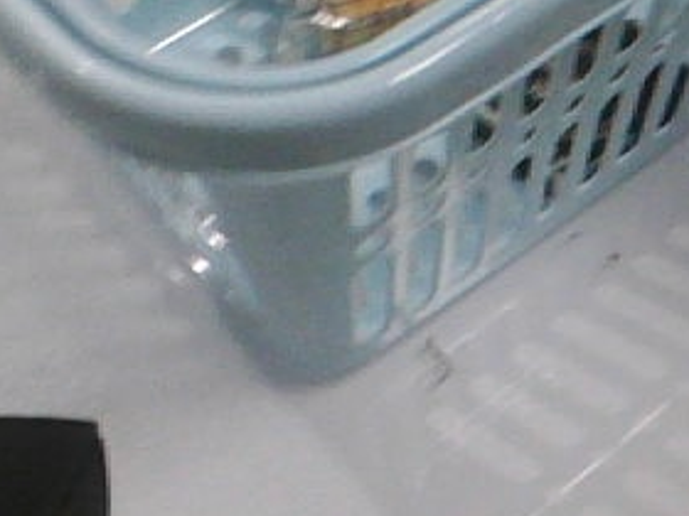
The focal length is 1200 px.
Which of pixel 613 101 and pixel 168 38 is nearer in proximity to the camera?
pixel 613 101

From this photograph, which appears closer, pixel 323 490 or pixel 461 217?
pixel 461 217

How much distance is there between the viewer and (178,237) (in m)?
0.414

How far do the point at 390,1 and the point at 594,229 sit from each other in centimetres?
11.0

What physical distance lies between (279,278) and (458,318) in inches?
3.92

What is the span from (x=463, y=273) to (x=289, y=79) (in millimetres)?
176

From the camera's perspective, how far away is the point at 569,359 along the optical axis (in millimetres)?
405

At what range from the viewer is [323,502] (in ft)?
1.266

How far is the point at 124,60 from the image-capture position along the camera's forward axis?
0.243 m

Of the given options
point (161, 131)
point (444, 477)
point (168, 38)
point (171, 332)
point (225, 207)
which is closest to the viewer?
point (161, 131)

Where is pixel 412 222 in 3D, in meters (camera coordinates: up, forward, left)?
(0.010, 0.336, -0.019)

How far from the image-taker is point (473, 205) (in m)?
0.363

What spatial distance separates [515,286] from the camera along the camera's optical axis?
0.421 metres

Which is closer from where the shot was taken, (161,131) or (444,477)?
(161,131)

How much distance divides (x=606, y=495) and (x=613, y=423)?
0.082ft

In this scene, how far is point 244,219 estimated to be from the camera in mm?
310

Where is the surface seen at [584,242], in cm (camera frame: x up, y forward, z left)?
(0.6, 42.9, -8.6)

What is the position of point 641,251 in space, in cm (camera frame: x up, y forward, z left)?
(0.2, 42.6, -10.6)

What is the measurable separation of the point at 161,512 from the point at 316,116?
197mm

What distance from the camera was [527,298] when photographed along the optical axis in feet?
1.374

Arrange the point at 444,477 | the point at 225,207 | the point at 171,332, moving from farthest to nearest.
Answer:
the point at 171,332 > the point at 444,477 > the point at 225,207

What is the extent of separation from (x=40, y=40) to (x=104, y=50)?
14 millimetres

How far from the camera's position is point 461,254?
38.8 cm
